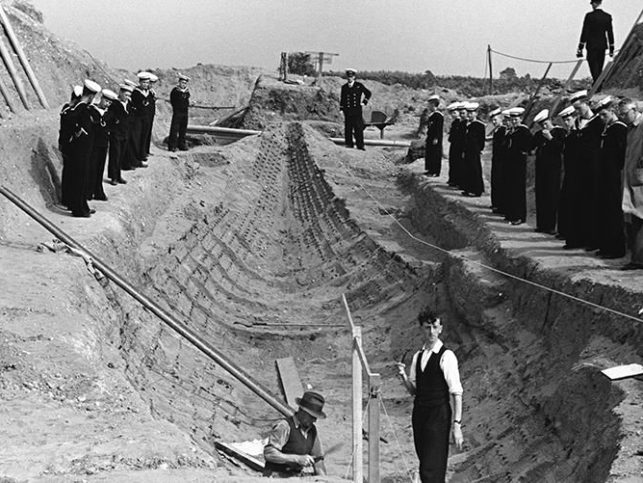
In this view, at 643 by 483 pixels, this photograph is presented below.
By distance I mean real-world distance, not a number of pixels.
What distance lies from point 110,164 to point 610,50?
8.77 meters

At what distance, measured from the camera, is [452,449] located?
9.12 meters

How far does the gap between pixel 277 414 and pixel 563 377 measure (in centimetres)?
343

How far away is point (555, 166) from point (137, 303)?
19.3ft

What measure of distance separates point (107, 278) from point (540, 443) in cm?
560

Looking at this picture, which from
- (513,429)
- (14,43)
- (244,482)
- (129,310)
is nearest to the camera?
(244,482)

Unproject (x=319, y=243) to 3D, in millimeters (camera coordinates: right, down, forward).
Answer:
(-45, 36, 18455)

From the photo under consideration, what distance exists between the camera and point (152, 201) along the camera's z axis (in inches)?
683

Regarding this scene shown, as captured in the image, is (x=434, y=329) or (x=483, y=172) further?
(x=483, y=172)

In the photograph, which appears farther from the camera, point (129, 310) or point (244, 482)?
point (129, 310)

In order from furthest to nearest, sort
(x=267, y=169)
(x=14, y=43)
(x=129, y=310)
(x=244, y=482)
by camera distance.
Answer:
(x=267, y=169) > (x=14, y=43) > (x=129, y=310) > (x=244, y=482)

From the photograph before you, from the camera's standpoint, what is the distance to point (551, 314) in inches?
389

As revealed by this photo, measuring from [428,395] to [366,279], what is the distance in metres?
8.80

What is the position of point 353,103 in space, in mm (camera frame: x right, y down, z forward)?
(796, -3396, 24165)

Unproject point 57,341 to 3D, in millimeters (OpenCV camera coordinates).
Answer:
(-2258, 856, 8400)

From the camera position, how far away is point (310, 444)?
6970mm

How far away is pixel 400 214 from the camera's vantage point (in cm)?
1856

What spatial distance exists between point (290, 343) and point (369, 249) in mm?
3524

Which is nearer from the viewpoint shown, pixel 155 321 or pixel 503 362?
pixel 503 362

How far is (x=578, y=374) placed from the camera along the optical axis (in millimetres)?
8243

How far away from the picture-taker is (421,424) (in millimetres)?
6805

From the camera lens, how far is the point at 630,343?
8.13m

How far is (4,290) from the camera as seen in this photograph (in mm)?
9793
